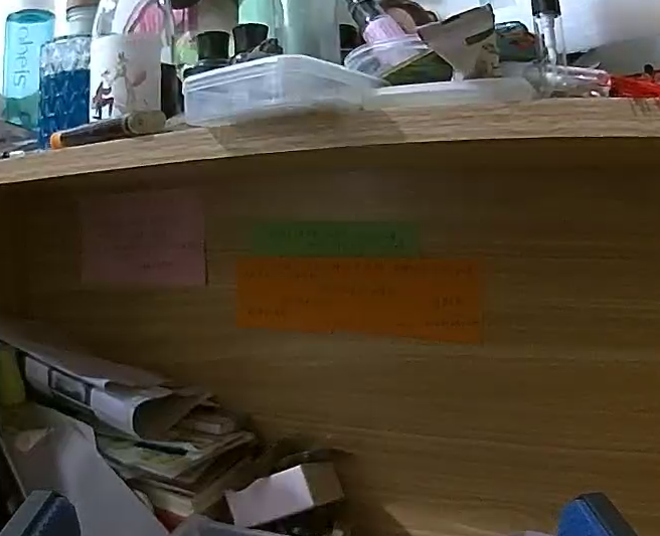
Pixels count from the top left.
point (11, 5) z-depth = 44.6 centimetres
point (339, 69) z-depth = 24.5 centimetres
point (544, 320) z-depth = 43.3 centimetres
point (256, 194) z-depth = 50.8 centimetres
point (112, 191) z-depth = 55.8 centimetres
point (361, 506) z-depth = 50.4 centimetres
